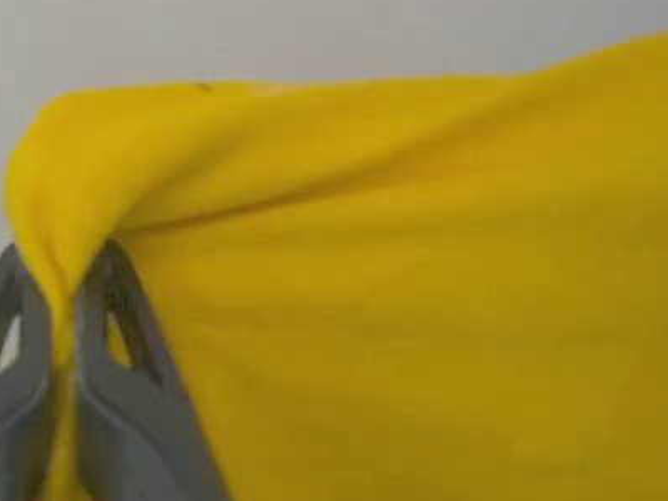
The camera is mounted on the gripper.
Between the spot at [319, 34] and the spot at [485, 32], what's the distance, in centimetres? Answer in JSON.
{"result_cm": 9.5}
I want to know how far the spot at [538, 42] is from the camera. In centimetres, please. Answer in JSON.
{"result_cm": 49.6}
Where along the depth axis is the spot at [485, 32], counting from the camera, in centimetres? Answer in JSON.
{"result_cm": 47.8}
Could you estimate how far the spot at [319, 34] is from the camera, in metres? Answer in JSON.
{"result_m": 0.440}
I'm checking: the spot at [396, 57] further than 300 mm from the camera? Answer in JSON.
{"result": true}
